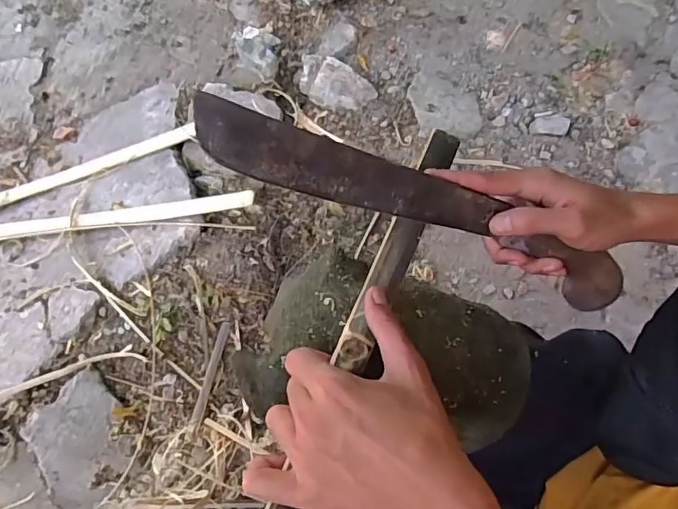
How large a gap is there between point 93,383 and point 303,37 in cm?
86.8

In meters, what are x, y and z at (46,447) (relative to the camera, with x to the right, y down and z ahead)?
(-0.453, 0.300, 0.834)

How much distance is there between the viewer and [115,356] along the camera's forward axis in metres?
0.887

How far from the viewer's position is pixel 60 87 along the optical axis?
1231 millimetres

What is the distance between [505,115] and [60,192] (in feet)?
3.093

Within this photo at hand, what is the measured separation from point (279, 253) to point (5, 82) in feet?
2.707

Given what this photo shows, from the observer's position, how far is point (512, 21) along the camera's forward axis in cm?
121.6

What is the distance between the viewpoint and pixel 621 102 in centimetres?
113.3

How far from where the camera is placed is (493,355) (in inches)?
17.01

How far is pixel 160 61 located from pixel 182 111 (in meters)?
0.171

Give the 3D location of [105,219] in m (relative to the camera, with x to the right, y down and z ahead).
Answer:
(-0.436, -0.065, 0.997)

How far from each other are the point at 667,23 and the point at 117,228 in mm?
1320

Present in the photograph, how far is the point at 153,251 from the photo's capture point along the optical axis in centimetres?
95.7

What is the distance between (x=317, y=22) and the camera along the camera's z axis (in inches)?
48.69

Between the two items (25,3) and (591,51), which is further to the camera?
(25,3)

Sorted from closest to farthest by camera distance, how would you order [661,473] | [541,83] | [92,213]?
[661,473] < [92,213] < [541,83]

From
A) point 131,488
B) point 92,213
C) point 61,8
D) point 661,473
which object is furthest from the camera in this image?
point 61,8

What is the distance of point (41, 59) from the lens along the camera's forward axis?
4.186 ft

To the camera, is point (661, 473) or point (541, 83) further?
point (541, 83)

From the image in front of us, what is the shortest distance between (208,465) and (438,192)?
0.651 m

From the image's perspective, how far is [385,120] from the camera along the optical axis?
1.109m

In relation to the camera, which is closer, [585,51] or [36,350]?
[36,350]

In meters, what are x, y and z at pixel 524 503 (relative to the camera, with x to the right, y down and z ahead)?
(0.195, 0.261, 0.533)
